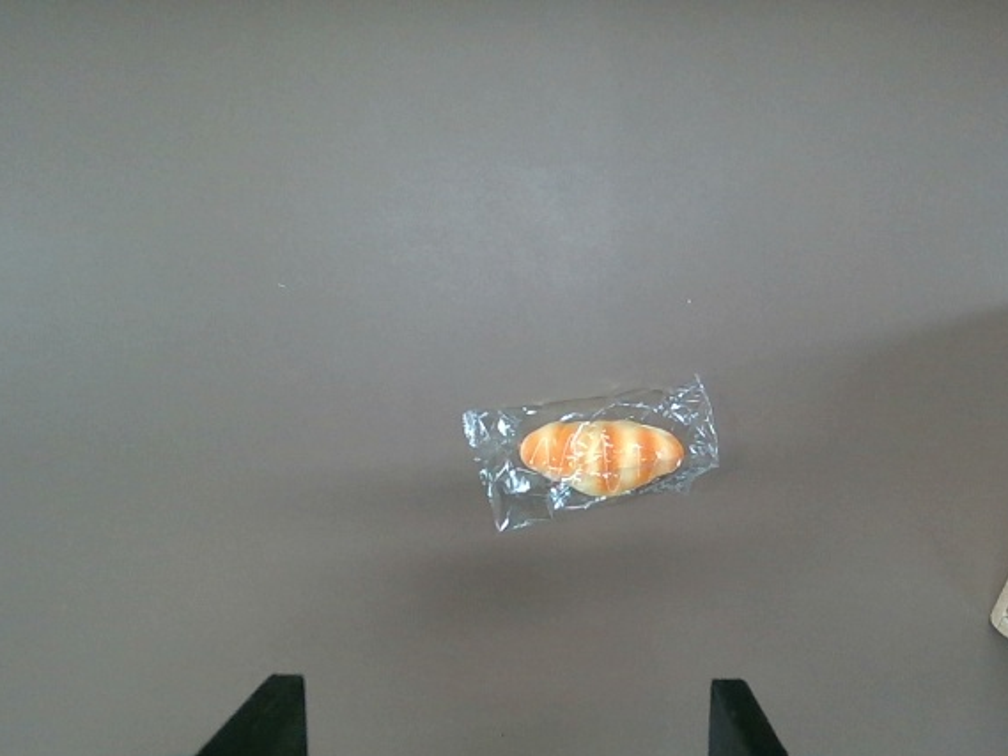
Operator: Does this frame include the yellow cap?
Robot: No
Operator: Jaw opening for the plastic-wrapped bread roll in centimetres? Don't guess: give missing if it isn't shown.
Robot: 6.5 cm
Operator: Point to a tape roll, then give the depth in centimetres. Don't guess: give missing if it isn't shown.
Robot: missing
